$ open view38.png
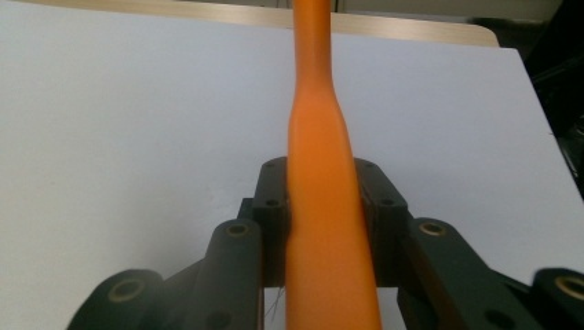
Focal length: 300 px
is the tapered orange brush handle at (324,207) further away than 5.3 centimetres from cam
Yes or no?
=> yes
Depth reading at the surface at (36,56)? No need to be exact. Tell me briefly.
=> Looks like 32 centimetres.
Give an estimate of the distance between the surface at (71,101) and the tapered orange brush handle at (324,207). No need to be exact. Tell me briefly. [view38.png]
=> approx 28 centimetres
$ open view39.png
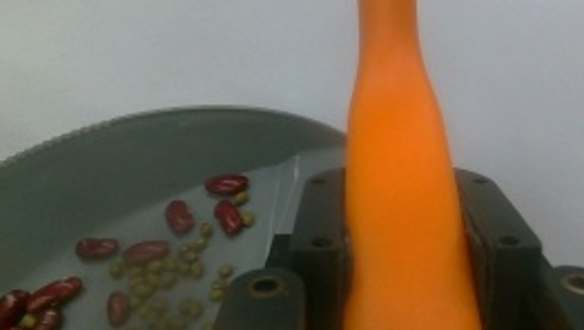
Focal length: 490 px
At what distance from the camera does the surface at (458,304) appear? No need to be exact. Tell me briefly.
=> Approximately 7 centimetres.
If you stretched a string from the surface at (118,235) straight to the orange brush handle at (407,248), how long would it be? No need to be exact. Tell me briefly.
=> Somewhere around 13 centimetres.
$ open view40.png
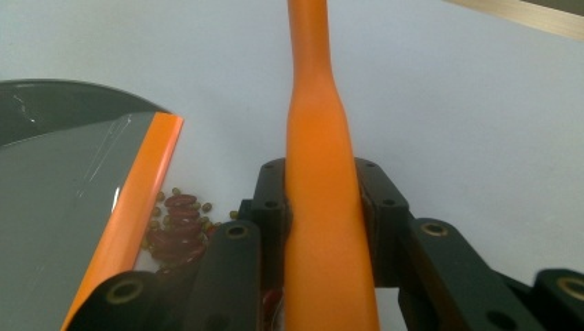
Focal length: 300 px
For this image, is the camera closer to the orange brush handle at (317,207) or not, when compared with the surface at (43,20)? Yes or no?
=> yes
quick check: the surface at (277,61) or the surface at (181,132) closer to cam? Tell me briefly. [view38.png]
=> The surface at (181,132), I think.
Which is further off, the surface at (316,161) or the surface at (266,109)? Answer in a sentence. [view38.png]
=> The surface at (266,109) is the farther one.
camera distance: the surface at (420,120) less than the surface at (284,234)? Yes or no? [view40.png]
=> no
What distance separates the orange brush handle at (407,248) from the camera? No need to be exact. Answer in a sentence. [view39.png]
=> I'd estimate 8 centimetres.
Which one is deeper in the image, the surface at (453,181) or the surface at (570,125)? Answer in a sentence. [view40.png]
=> The farther one is the surface at (570,125).
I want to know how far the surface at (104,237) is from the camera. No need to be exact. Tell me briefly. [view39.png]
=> Depth: 18 centimetres.
